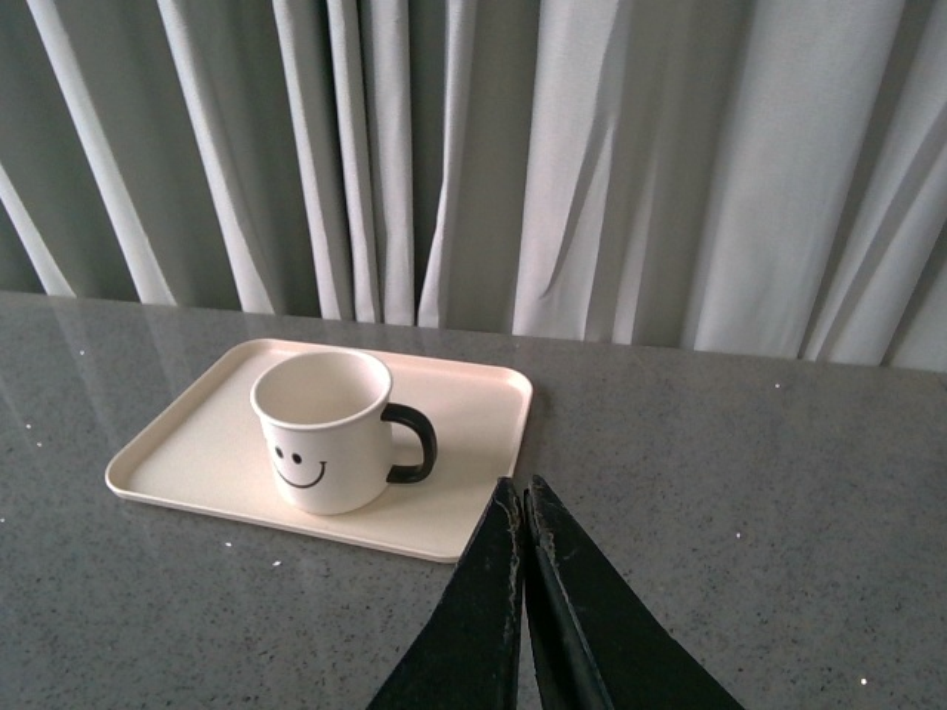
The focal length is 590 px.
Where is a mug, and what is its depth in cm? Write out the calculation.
Position in the image: (320, 403)
Opposite edges: (320, 352), (369, 501)
Span in the image = sqrt((369 - 320)^2 + (501 - 352)^2) = 157 px
Physical span ≈ 11.6 cm
Depth = focal length * physical span / span in the image = 590 * 11.6 / 157 = 43.6 cm
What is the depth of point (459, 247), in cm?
60.2
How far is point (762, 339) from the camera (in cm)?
57.9
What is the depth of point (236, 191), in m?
0.594
